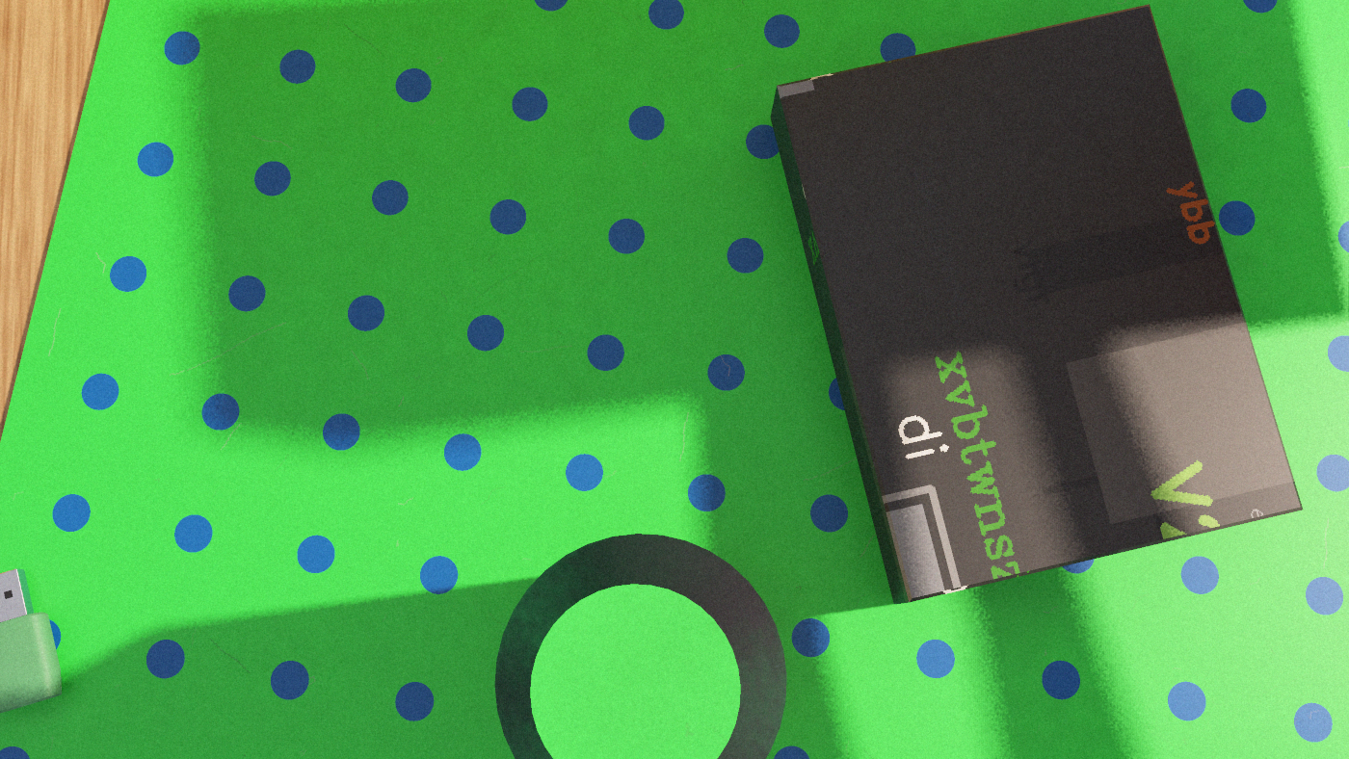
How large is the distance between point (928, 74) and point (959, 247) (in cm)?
4.5

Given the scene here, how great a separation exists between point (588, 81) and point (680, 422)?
95mm

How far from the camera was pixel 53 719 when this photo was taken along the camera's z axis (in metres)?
0.36

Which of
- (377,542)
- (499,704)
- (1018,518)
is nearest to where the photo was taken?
(499,704)

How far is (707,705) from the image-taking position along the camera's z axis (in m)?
0.21

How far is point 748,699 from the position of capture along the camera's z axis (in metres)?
0.24

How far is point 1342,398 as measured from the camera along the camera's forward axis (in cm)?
37.7

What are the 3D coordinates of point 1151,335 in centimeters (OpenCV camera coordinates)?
(11.6, -1.1, 35.4)

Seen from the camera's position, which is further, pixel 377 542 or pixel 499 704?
pixel 377 542

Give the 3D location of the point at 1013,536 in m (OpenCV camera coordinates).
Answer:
(0.080, 0.037, 0.346)

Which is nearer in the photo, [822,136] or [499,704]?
[499,704]

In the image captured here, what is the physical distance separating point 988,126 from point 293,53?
0.18m

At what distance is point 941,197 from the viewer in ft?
1.18

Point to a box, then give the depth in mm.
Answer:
[1027,304], 356 mm

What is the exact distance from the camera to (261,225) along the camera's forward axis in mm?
383

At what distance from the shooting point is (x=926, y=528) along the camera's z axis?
346 millimetres

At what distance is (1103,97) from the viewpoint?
14.36 inches

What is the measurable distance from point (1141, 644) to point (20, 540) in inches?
11.12
